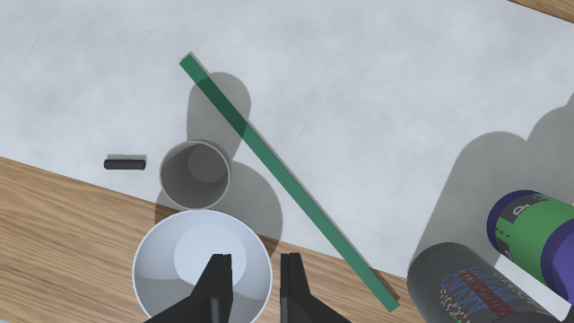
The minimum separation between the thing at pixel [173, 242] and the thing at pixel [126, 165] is 4.8 centimeters.
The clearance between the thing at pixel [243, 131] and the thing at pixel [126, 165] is 7.0 centimeters.
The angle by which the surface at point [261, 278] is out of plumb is 31°.
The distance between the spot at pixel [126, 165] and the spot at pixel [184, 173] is 4.7 centimeters.
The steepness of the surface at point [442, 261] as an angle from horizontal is 90°.
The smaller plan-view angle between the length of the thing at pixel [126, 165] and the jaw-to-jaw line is 2°.
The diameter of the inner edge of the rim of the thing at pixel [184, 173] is 4.5 centimeters.
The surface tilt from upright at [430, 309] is 0°.
